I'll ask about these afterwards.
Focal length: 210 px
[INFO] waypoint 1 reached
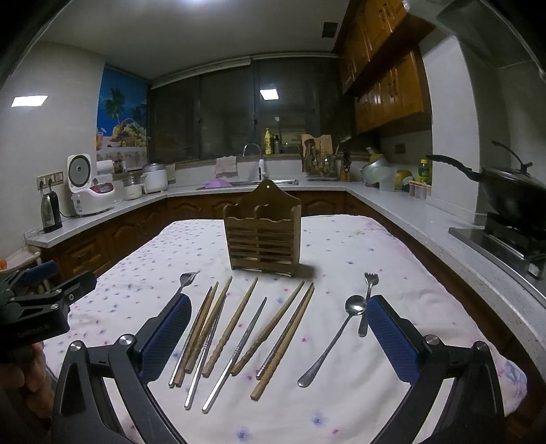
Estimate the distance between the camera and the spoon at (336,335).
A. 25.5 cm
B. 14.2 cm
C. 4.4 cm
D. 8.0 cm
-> A. 25.5 cm
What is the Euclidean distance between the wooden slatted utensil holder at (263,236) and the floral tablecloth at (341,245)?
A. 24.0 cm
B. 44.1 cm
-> A. 24.0 cm
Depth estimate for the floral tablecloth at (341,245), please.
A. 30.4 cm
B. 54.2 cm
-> B. 54.2 cm
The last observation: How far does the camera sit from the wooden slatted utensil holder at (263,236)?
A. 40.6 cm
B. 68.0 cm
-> A. 40.6 cm
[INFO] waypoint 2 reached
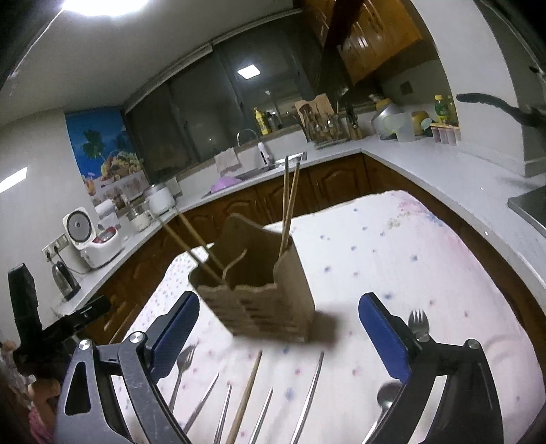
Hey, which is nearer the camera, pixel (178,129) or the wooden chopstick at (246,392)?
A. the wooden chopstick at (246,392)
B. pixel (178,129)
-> A. the wooden chopstick at (246,392)
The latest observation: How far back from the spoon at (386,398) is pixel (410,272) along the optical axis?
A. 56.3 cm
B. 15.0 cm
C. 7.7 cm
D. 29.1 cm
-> B. 15.0 cm
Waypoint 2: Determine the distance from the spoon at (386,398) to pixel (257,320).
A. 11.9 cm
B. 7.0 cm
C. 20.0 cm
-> C. 20.0 cm
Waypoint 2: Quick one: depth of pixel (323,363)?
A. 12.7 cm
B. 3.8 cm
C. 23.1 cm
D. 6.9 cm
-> C. 23.1 cm
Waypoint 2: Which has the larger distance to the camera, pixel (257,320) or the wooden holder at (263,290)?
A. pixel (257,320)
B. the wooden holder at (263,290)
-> A. pixel (257,320)
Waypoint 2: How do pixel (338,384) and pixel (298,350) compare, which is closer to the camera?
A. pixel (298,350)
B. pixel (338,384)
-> B. pixel (338,384)
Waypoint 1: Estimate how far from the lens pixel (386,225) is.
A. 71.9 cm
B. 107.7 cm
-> A. 71.9 cm
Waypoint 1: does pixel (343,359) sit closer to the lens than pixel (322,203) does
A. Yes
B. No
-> A. Yes
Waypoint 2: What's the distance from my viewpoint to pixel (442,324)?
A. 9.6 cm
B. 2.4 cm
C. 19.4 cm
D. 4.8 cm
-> C. 19.4 cm
